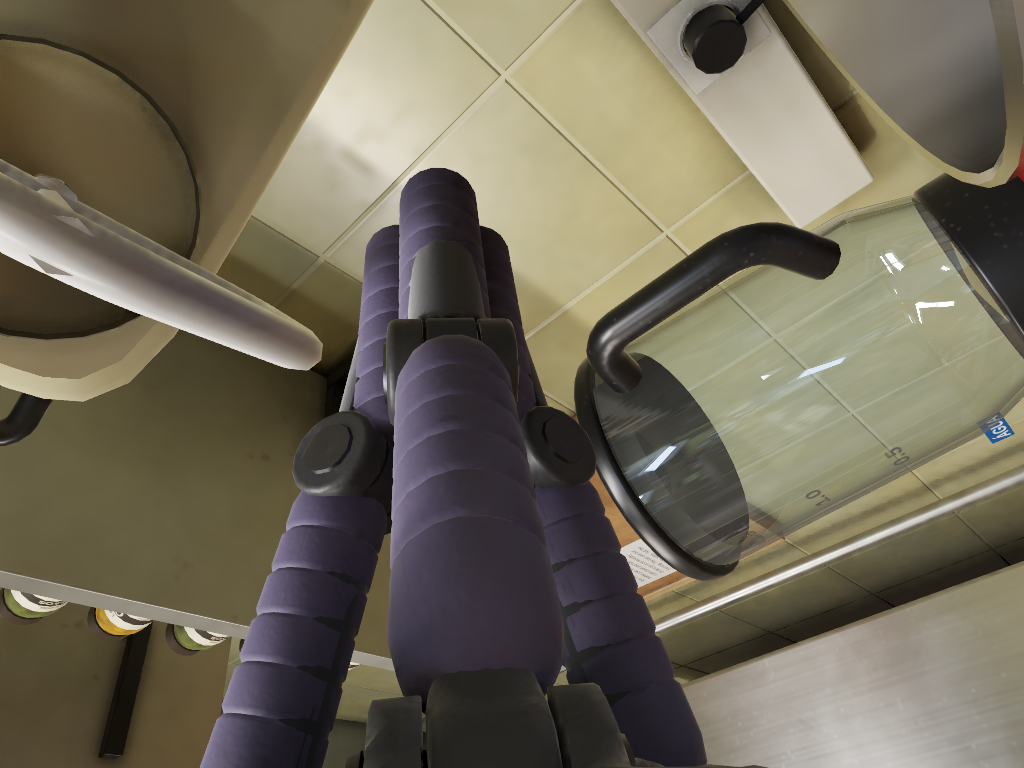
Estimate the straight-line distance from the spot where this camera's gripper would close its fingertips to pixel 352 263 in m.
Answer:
0.530

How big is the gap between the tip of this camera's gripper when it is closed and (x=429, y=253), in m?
0.023

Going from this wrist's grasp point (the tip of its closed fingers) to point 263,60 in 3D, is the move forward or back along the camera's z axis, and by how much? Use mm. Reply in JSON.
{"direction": "forward", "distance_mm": 121}

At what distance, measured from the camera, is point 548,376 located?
783mm

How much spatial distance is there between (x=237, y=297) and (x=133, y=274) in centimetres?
2.4

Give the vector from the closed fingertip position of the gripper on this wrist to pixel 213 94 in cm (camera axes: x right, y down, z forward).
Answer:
(-9.0, -7.9, 11.5)

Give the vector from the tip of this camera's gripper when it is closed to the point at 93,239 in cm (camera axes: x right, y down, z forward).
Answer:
(-4.1, 0.2, -3.6)

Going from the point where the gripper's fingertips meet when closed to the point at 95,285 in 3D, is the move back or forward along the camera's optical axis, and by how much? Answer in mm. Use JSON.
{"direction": "back", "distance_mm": 34}

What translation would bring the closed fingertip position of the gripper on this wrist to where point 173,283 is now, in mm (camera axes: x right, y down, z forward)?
(-36, 7, -26)

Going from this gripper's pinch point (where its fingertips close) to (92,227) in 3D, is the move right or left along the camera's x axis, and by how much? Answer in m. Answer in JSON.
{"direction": "left", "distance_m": 0.042}

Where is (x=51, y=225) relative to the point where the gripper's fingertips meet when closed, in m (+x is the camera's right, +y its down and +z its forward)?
(-0.045, 0.001, -0.040)

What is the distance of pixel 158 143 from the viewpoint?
0.239 metres

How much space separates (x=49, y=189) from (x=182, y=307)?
10.2cm

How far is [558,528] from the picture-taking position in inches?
3.90

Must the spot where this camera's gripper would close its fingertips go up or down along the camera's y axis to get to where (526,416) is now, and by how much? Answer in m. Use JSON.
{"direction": "down", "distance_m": 0.026}

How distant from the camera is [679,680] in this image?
169.2 centimetres

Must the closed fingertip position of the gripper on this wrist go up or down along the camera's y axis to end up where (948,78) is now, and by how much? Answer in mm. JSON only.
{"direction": "up", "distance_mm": 31}

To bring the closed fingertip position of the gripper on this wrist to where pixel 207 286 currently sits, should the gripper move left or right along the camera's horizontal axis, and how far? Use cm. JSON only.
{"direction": "left", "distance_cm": 3.5}

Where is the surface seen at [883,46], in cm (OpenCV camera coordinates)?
(7.2, -6.6, 13.7)
